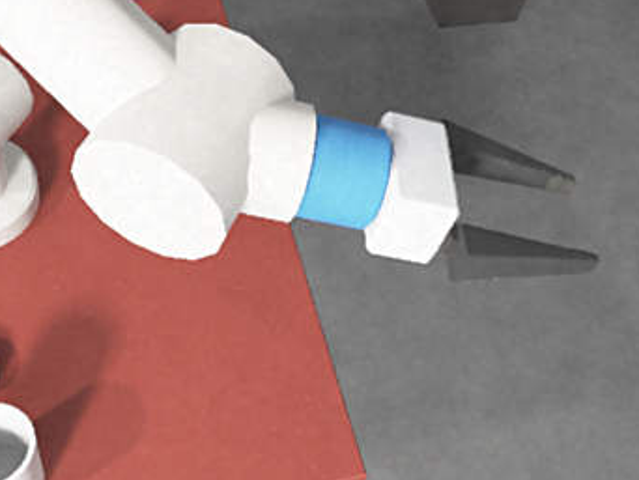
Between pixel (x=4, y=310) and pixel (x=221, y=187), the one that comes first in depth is pixel (x=221, y=187).
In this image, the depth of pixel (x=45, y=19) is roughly 52.1 centimetres.
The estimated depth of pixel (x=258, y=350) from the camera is 89.5 centimetres.
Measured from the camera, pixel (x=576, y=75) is 224.7 centimetres away.
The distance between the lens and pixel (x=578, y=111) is 217.8 centimetres.
